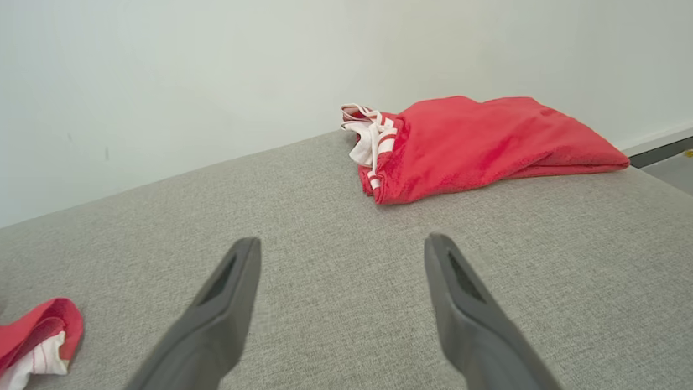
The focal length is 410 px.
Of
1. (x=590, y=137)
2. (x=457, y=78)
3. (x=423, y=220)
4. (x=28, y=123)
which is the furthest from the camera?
(x=457, y=78)

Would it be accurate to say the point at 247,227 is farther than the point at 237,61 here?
No

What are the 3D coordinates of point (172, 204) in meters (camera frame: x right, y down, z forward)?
(-0.160, 0.009, 0.384)

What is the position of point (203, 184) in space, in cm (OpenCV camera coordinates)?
(-14.2, -1.0, 41.7)

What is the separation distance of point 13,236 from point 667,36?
1.05m

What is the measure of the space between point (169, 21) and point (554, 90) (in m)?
0.65

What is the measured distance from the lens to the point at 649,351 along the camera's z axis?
183 millimetres

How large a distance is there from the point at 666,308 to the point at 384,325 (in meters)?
0.15

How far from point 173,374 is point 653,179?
13.96 inches

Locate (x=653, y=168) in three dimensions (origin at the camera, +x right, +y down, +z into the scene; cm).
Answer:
(67.7, -6.0, 89.1)

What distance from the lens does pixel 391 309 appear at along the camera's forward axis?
8.91 inches

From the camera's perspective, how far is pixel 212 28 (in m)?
0.59

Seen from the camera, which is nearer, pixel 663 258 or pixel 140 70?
pixel 663 258

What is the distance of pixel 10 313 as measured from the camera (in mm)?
275

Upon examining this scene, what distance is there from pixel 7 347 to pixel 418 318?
228mm

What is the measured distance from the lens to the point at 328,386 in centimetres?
19.3

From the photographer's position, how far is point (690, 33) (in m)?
0.78

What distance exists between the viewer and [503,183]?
0.32m

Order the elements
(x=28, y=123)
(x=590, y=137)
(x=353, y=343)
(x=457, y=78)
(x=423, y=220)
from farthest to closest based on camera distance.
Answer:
(x=457, y=78) → (x=28, y=123) → (x=590, y=137) → (x=423, y=220) → (x=353, y=343)

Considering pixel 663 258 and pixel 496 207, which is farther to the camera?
pixel 496 207

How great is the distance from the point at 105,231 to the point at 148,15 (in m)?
0.34

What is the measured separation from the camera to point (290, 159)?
0.43 m

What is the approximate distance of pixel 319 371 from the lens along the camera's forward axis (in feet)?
0.66
